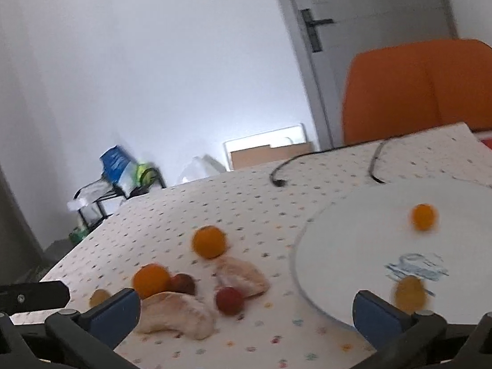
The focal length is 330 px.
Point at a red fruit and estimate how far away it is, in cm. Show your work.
Position in the image: (229, 301)
Opposite edges: (215, 301), (244, 301)
Apparent span = 244 - 215 = 29 px
Physical span ≈ 2.5 cm
Distance = focal length · physical span / apparent span = 330 · 2.5 / 29 = 28.4 cm
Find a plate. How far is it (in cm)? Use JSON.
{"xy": [481, 260], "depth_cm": 21.9}
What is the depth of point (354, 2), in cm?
135.3
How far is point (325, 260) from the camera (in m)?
0.273
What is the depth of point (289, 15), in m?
1.463
